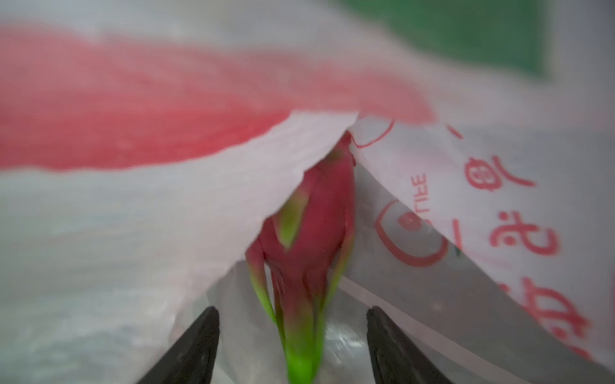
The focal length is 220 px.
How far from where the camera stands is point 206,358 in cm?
7.9

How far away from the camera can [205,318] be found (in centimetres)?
8.3

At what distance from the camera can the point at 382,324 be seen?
0.080 metres
